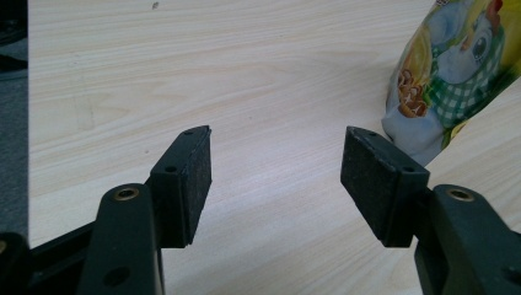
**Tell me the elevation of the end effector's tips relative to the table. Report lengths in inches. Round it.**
2in.

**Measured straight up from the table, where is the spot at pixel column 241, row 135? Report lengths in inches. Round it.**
0in.

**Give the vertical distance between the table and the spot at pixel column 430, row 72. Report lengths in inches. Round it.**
2in.

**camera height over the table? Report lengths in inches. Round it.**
6in.

